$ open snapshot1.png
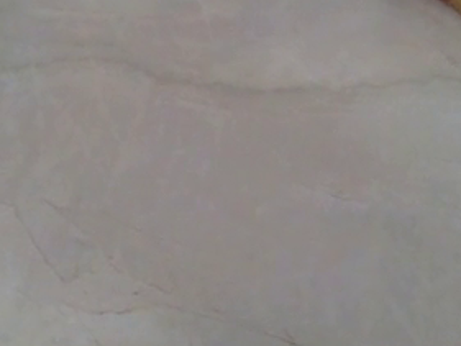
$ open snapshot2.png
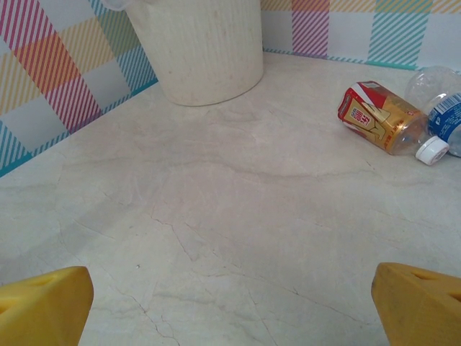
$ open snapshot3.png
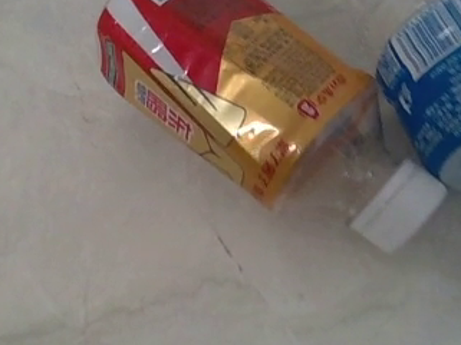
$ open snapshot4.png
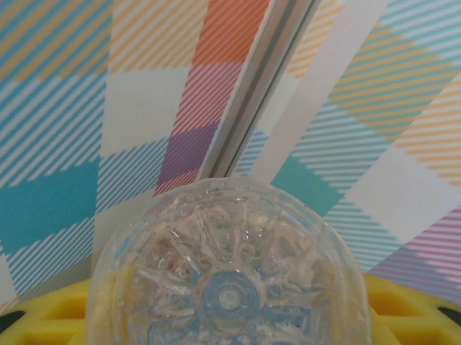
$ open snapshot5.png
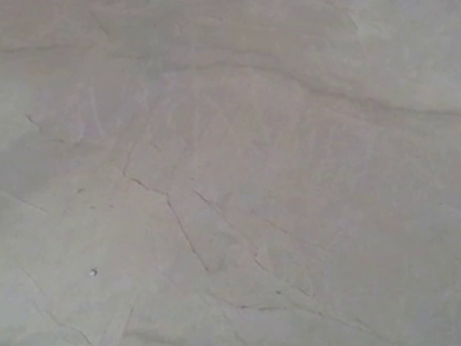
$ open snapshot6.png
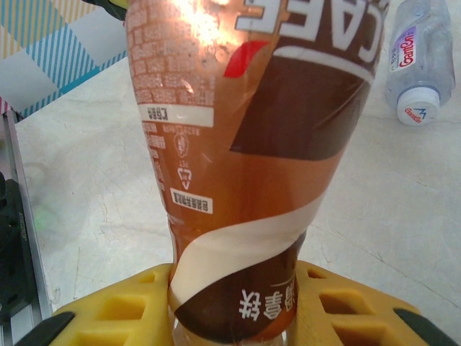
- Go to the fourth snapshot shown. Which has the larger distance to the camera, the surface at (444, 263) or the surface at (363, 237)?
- the surface at (363, 237)
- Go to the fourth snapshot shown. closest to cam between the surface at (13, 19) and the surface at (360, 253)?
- the surface at (13, 19)
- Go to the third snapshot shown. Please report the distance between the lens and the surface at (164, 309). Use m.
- Roughly 0.223 m from the viewpoint.
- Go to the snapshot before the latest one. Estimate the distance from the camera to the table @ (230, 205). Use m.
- 0.322 m, roughly.
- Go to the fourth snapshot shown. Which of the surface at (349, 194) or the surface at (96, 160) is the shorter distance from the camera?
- the surface at (96, 160)
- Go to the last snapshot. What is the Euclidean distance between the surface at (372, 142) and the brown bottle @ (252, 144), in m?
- About 0.268 m apart.
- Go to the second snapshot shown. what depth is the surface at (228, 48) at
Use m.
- About 0.476 m.
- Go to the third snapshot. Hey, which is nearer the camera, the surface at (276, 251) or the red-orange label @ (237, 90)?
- The red-orange label @ (237, 90) is in front.
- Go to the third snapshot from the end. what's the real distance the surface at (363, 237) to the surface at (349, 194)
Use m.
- Straight line: 0.060 m.
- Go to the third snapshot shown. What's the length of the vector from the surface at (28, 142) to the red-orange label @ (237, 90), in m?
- I get 0.124 m.
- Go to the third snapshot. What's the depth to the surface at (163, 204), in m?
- 0.239 m from the camera.
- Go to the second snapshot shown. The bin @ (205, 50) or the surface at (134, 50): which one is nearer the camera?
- The bin @ (205, 50) is nearer the lens.
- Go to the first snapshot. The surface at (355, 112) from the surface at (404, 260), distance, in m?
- It's about 0.094 m.
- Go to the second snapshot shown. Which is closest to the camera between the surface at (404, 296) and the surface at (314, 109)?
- The surface at (404, 296), by the look of it.
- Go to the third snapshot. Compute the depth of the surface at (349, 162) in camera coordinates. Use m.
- Looks like 0.204 m.
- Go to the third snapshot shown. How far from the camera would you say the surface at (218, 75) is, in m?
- The surface at (218, 75) sits about 0.189 m away.
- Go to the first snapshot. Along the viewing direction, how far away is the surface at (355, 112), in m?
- About 0.359 m from the camera.
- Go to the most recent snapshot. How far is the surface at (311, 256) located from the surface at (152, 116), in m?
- Roughly 0.208 m in a straight line.
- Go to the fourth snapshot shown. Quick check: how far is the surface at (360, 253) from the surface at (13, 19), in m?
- That's roughly 0.408 m.
